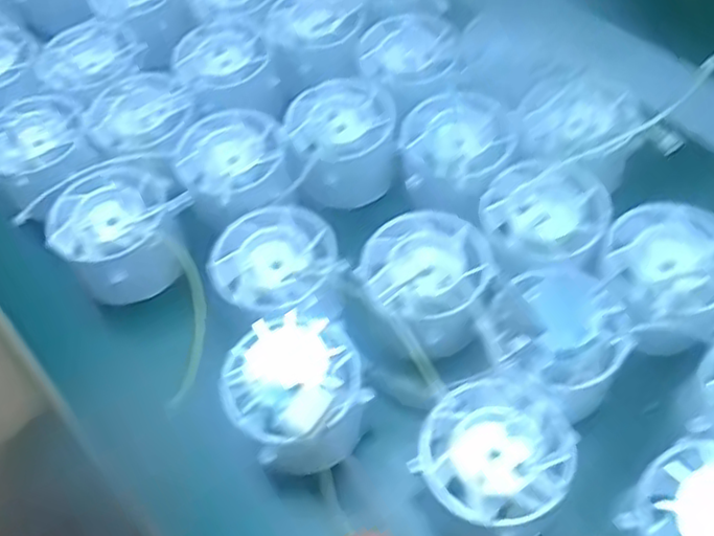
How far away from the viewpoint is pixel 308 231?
29.1 cm

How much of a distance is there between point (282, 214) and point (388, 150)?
0.056 metres

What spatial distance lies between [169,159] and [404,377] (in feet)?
0.455

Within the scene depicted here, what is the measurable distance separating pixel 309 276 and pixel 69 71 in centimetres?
17.2

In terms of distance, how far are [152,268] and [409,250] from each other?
0.110 metres

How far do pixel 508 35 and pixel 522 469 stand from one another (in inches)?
8.13

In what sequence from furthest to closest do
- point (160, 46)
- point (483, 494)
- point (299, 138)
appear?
point (160, 46), point (299, 138), point (483, 494)

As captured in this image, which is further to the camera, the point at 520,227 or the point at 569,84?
the point at 569,84

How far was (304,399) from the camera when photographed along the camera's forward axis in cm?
24.3

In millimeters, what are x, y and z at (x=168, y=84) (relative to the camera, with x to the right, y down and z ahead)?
(-89, -87, 340)

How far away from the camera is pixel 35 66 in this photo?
35.7 centimetres

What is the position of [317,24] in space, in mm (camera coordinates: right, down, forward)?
(-20, -121, 359)

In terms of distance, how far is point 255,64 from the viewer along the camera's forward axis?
346 millimetres

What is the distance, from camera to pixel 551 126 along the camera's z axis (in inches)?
12.22

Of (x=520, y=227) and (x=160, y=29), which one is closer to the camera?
(x=520, y=227)

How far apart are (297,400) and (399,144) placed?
0.420ft

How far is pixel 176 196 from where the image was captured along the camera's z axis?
1.038 ft

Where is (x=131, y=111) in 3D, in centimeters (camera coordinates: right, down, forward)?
(-10.5, -7.3, 33.6)

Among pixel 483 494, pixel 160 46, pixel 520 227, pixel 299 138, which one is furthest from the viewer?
pixel 160 46

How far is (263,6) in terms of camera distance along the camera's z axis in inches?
14.49

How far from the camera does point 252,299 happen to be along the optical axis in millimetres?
282

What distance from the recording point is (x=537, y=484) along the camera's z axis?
0.237 meters

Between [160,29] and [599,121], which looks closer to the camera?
[599,121]
